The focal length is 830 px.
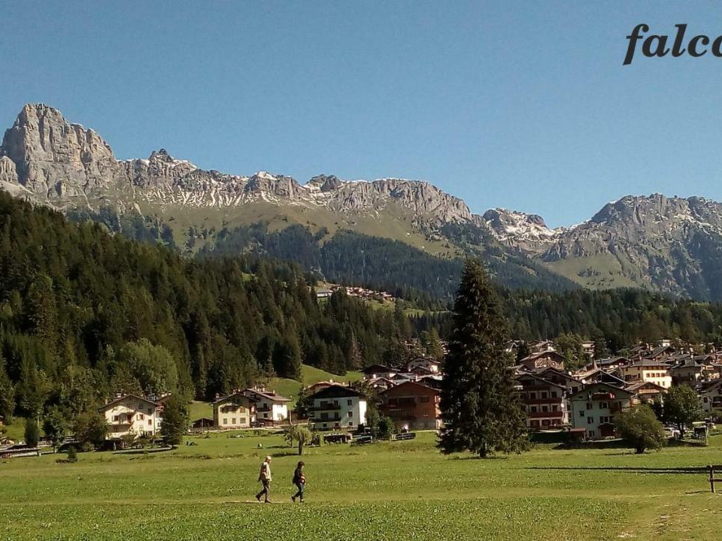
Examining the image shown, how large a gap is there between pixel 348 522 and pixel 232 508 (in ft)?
24.5

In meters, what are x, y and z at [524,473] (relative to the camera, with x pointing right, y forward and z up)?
(10.46, 53.36, -13.03)

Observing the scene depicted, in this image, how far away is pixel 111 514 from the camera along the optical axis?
32.8 m

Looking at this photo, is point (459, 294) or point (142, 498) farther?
point (459, 294)

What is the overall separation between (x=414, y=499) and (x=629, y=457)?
40385 millimetres

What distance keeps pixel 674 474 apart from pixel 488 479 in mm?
11113

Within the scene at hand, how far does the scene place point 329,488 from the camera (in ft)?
150

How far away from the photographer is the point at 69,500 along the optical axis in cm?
4081

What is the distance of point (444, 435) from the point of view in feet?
240

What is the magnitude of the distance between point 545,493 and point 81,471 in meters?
41.4

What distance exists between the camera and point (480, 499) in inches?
1447

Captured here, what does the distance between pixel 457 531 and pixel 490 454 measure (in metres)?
49.1

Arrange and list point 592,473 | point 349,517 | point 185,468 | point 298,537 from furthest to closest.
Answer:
point 185,468
point 592,473
point 349,517
point 298,537

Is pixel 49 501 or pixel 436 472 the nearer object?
pixel 49 501

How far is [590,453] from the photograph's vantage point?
79482 millimetres

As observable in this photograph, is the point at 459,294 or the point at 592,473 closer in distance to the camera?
the point at 592,473

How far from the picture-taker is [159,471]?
64.4 meters

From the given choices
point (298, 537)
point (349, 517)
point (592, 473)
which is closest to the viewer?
point (298, 537)

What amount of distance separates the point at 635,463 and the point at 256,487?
1187 inches

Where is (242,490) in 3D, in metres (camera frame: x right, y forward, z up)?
(-6.48, 45.06, -12.03)

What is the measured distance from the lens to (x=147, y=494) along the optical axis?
145 ft

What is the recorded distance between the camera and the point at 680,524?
90.5 ft

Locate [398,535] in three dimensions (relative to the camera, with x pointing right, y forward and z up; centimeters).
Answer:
(115, 2517, -805)
